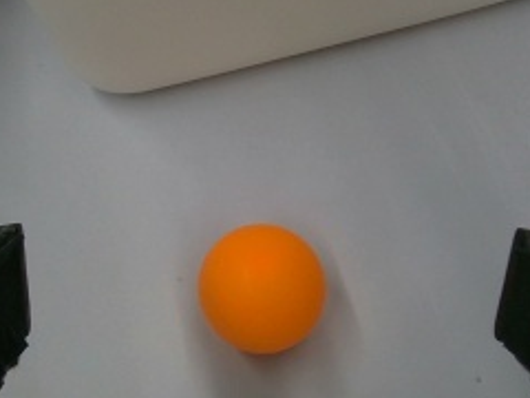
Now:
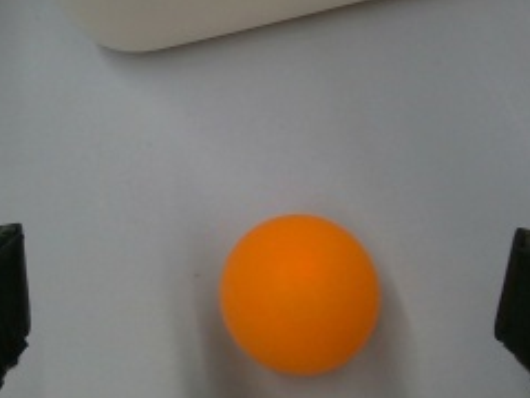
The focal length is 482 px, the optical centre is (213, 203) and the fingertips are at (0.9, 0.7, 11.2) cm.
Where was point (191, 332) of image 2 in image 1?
[175, 329]
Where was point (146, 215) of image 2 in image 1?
[136, 229]
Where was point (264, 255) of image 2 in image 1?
[233, 256]
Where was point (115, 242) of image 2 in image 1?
[109, 252]
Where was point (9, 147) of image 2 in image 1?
[17, 172]
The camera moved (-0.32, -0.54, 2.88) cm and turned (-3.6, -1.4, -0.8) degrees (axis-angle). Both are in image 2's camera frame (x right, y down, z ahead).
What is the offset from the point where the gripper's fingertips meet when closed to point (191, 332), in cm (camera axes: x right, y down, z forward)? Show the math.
Same point in image 1: (175, 329)
Lens distortion: small
Corrected for the turn = (175, 329) rotated by (3.6, 1.4, 0.8) degrees = (186, 296)
Shift in y = 296 - 332 = -36 px
Pixels from centre = 296 - 203 = 93 px
Depth = (focal length * move down - pixels from centre * move ahead) / shift = (482 * (-0.54) - 93 * 2.88) / (-36) = (-260.28 - 267.84) / (-36) = -528.12 / (-36) = 14.7 cm
Right of the camera = (x - centre x) * depth / focal length = (191 - 213) * 14.7 / 482 = -0.7 cm
Down from the camera = (y - centre y) * depth / focal length = (332 - 203) * 14.7 / 482 = 3.9 cm
Offset = (right, down, depth) - fingertips = (-0.7, 3.9, 14.7) - (0.9, 0.7, 11.2) = (-1.6, 3.2, 3.5) cm
Would closing now pinch that exact spot? no
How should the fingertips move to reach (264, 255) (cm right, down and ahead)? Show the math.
Same point in image 1: (233, 256)
Lens distortion: small
Corrected for the turn = (233, 256) rotated by (3.6, 1.4, 0.8) degrees = (244, 226)
Shift in y = 226 - 255 = -29 px
Pixels from centre = 226 - 203 = 23 px
Depth = (focal length * move down - pixels from centre * move ahead) / shift = (482 * (-0.54) - 23 * 2.88) / (-29) = (-260.28 - 66.24) / (-29) = -326.52 / (-29) = 11.3 cm
Right of the camera = (x - centre x) * depth / focal length = (264 - 213) * 11.3 / 482 = 1.2 cm
Down from the camera = (y - centre y) * depth / focal length = (255 - 203) * 11.3 / 482 = 1.2 cm
Offset = (right, down, depth) - fingertips = (1.2, 1.2, 11.3) - (0.9, 0.7, 11.2) = (0.3, 0.5, 0.1) cm
Would closing now pinch that exact spot? yes
